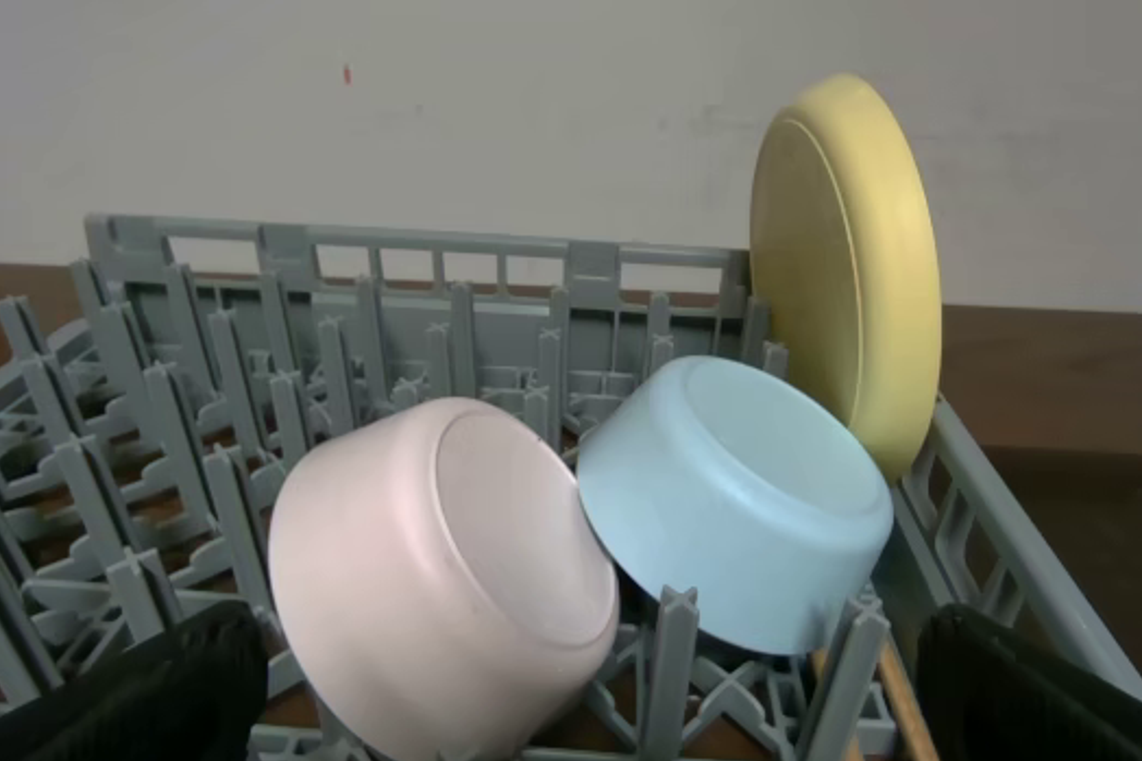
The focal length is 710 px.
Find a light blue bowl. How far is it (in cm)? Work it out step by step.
Pixel: (733, 482)
Edges: (612, 417), (862, 584)
Span in the image = √((862 − 612)² + (584 − 417)²) = 301 px
True span ≈ 10.0 cm
Depth = focal length × true span ÷ span in the image = 710 × 10.0 ÷ 301 = 23.6 cm
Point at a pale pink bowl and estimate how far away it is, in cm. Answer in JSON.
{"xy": [445, 585], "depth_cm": 17.8}
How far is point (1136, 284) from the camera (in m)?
0.606
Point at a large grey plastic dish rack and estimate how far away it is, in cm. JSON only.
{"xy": [247, 391], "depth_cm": 36.2}
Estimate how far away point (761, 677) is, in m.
0.266
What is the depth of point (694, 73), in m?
0.530
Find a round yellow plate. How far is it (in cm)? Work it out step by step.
Pixel: (844, 258)
Edges: (824, 83), (863, 443)
Span in the image = √((863 − 824)² + (443 − 83)²) = 362 px
True span ≈ 14.4 cm
Depth = focal length × true span ÷ span in the image = 710 × 14.4 ÷ 362 = 28.2 cm
